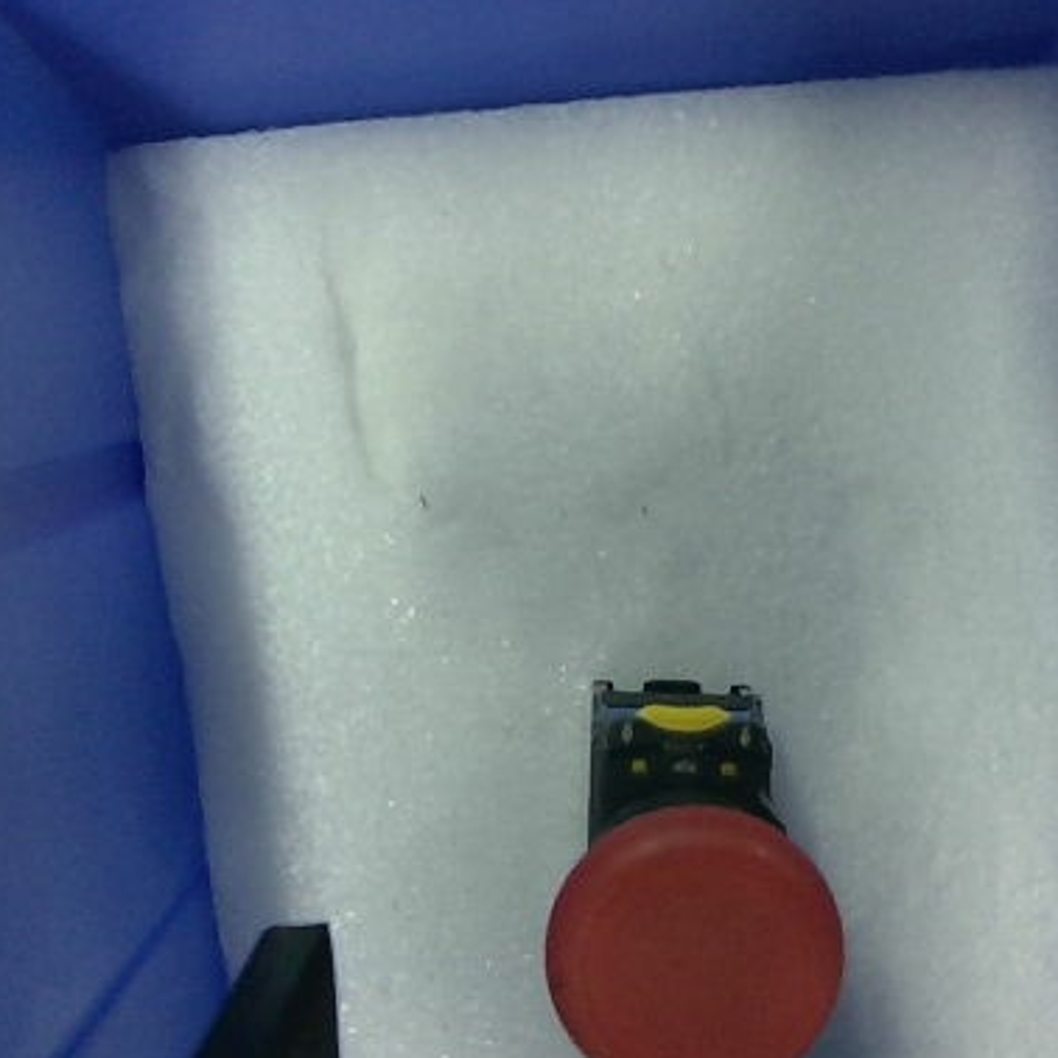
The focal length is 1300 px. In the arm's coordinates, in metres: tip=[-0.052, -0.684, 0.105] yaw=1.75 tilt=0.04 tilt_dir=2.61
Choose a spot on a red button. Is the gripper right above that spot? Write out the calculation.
Red button: pixel (695, 936)
Going straight down, the gripper lands at: (716, 933)
Offset right in the image: about -0.003 m
Offset up in the image: about 0.000 m
Image right, in the arm's axes = (cos(yaw), sin(yaw)) = (cos(1.75), sin(1.75)) = (-0.178, 0.984)
Image up, in the arm's axes = (-sin(yaw), cos(yaw)) = (-0.984, -0.178)
Move = offset right * image right + offset up * image up = -0.003 * (-0.178, 0.984) + 0.000 * (-0.984, -0.178) = (0.001, -0.003) m
Goal = tip + move = (-0.052, -0.684) + (0.001, -0.003) = (-0.051, -0.687) m
Distance to move = sqrt(0.001^2 + (-0.003)^2) = 0.003 m
Lined up (within 0.02 m)? 0.003 < 0.02, so yes
